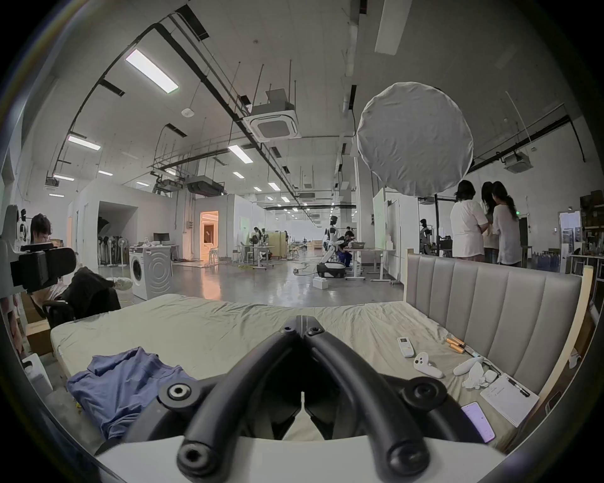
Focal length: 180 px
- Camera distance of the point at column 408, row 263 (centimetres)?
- 108.5 centimetres
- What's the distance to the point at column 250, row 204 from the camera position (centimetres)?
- 823.4 centimetres
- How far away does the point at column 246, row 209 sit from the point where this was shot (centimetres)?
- 804.5 centimetres
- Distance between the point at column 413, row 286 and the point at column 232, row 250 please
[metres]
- 7.136 metres
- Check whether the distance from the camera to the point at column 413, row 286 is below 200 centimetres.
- Yes
